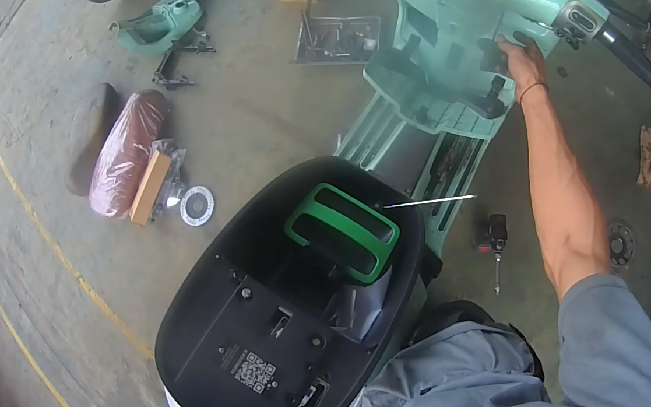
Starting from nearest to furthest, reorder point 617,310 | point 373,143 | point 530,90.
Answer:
1. point 617,310
2. point 530,90
3. point 373,143

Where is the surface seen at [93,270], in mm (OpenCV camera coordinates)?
(-1214, 320, 1551)

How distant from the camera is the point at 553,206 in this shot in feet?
1.169

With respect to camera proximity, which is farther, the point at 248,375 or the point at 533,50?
the point at 533,50

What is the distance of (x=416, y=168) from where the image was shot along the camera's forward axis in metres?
1.009

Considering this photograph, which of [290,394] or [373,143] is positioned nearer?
[290,394]

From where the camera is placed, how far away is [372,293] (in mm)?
565

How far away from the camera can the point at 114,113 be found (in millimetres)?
1665

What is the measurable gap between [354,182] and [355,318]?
25.0 centimetres

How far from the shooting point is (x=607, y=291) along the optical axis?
22.8 centimetres

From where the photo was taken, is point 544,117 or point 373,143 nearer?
point 544,117

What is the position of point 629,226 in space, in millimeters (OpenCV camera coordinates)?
(1142, 75, 1003)

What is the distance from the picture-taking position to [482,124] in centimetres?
78.2

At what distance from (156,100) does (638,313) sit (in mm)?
1881

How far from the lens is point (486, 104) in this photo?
82.5 cm

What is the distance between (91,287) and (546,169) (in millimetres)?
1971

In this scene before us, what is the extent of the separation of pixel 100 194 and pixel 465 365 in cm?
171.0

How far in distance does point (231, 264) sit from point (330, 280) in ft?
0.521

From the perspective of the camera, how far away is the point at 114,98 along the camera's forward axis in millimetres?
1703

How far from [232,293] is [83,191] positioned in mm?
1616

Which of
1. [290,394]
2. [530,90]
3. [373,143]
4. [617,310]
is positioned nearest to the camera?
[617,310]

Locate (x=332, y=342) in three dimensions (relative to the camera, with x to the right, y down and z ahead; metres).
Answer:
(0.005, 0.175, 0.432)

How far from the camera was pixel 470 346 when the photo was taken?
445mm
